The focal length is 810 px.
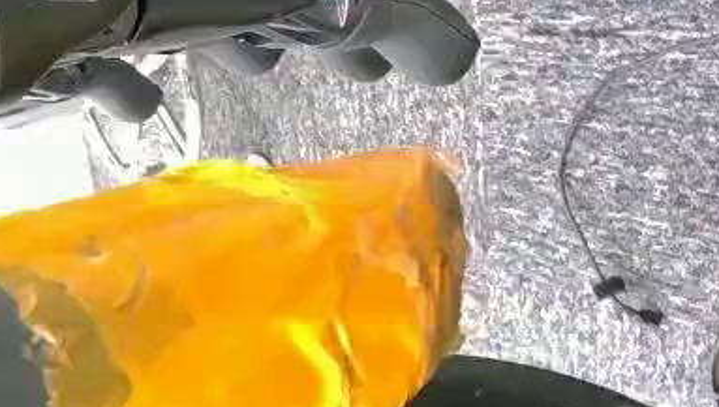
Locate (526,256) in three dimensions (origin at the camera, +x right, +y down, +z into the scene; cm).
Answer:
(14.3, 4.7, 72.4)

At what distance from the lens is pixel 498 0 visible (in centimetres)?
66.0

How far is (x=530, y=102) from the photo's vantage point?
0.672 m

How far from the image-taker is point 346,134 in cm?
81.6

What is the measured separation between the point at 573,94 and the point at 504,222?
135mm

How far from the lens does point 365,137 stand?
80.1cm

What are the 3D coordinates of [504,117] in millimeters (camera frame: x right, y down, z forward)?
(117, -70, 692)

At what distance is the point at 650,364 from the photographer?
67.8 centimetres

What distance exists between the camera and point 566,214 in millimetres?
685

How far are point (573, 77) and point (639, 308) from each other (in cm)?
19.2

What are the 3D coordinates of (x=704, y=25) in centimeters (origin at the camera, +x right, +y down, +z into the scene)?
(22.4, -11.6, 56.7)

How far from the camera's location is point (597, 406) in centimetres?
13.9

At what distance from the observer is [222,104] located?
924 mm

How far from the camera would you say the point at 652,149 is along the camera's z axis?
0.618m
